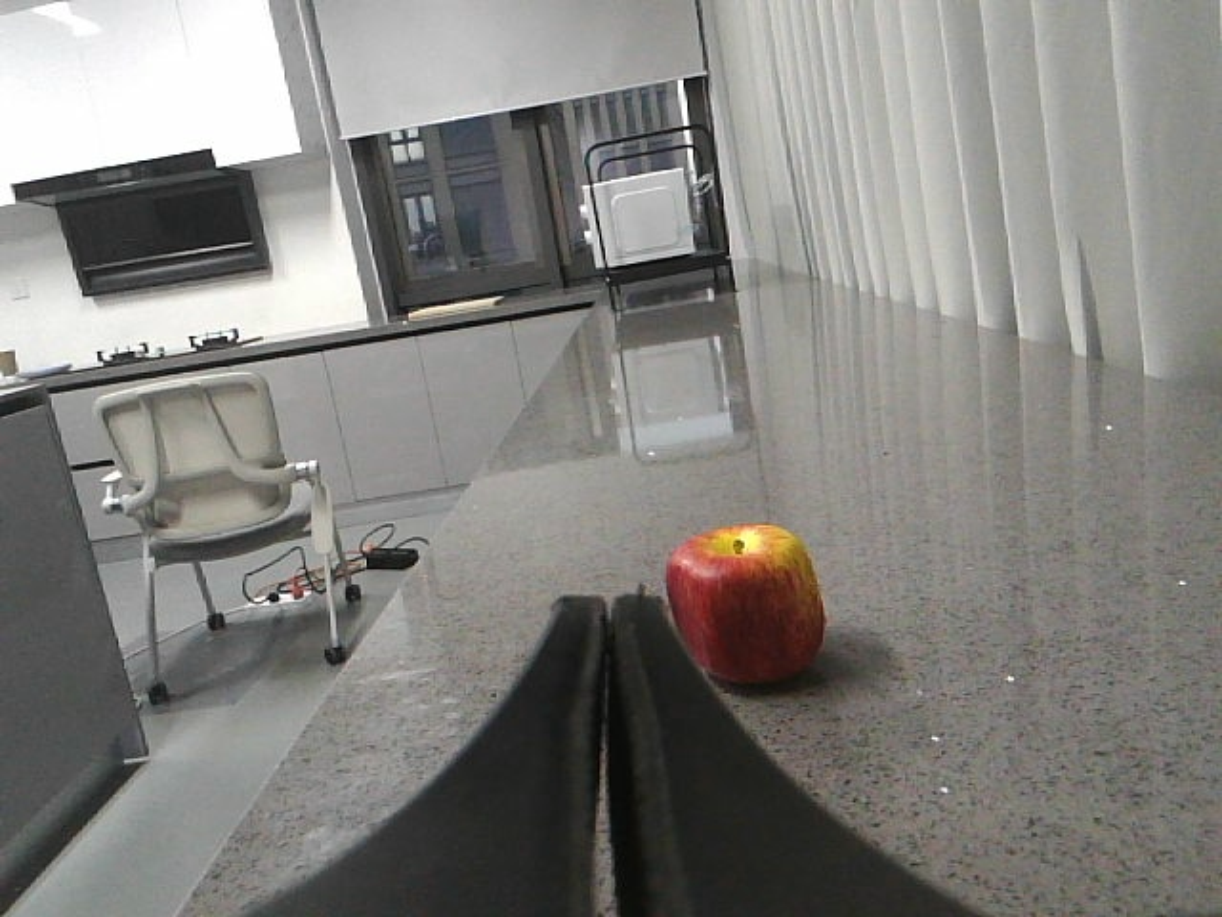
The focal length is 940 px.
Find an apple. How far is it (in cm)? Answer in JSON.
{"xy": [745, 602], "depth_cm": 40.8}
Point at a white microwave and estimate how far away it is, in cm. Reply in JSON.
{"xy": [640, 214], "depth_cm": 269.5}
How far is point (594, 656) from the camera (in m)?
0.106
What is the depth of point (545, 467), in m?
0.943
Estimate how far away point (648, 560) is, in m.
0.621
